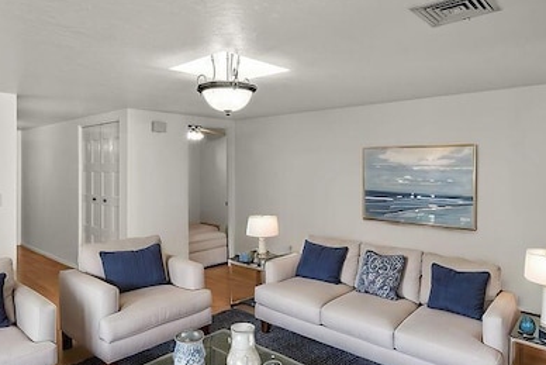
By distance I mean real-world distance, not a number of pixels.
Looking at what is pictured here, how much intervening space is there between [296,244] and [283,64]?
309cm

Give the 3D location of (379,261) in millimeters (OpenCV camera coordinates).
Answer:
(945, 698, 3545)

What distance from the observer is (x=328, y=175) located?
499cm

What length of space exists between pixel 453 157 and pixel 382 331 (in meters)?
1.97

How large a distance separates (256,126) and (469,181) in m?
3.02

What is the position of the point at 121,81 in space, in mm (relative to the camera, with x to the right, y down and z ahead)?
(-1286, -864, 3298)

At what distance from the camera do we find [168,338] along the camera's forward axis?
3180 mm

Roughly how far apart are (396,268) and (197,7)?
268 centimetres

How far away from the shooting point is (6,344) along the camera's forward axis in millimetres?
2361

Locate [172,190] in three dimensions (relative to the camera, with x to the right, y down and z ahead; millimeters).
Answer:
(-1393, 111, 5430)

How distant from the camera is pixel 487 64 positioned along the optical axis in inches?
110

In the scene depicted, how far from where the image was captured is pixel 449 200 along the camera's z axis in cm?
397

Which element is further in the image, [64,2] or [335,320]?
[335,320]

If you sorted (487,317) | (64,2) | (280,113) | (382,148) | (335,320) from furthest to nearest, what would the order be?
(280,113) → (382,148) → (335,320) → (487,317) → (64,2)

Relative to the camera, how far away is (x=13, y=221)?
3.88 m

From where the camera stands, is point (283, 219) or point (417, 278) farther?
point (283, 219)

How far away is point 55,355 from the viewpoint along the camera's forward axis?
8.01ft

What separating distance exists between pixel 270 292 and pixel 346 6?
2602mm

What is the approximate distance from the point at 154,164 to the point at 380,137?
115 inches

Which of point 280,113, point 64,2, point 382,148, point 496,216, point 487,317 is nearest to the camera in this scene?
point 64,2

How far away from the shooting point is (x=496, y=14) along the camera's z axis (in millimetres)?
1898

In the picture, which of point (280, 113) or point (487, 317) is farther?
point (280, 113)

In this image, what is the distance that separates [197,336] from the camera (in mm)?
2265
